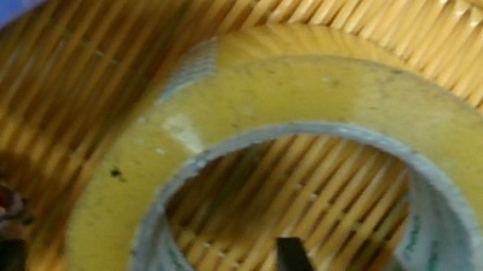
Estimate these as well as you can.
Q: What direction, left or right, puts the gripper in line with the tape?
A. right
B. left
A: A
